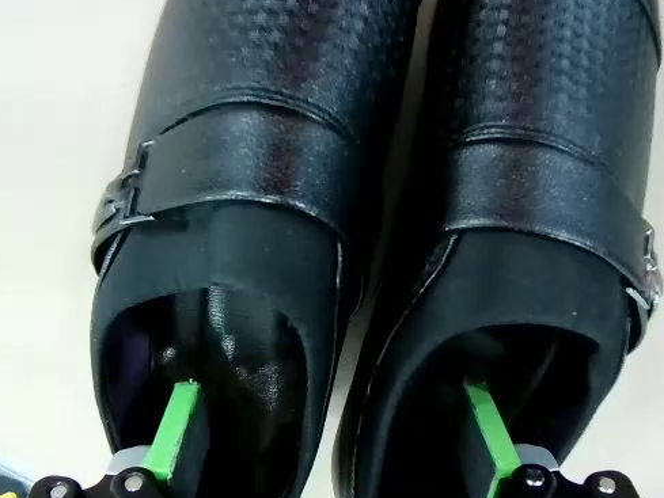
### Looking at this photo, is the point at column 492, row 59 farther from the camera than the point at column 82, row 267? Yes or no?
No

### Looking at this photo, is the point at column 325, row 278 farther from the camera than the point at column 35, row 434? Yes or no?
No

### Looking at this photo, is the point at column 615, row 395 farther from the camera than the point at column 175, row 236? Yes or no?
Yes

